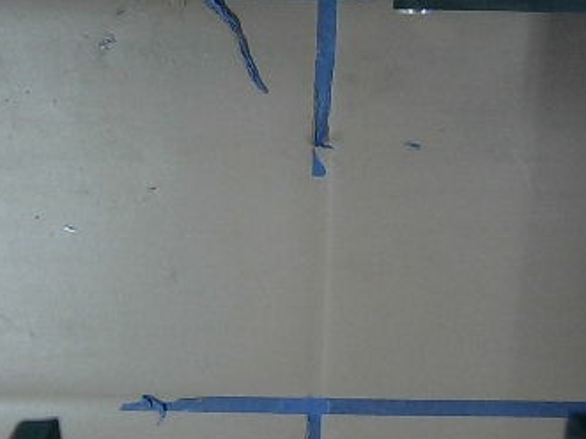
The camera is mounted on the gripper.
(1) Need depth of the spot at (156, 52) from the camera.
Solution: 432 millimetres
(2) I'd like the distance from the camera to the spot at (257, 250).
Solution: 466 millimetres
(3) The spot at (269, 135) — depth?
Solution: 447 millimetres
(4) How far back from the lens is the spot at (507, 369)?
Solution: 491 millimetres
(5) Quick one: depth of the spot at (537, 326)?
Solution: 483 millimetres
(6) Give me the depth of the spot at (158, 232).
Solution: 462 millimetres
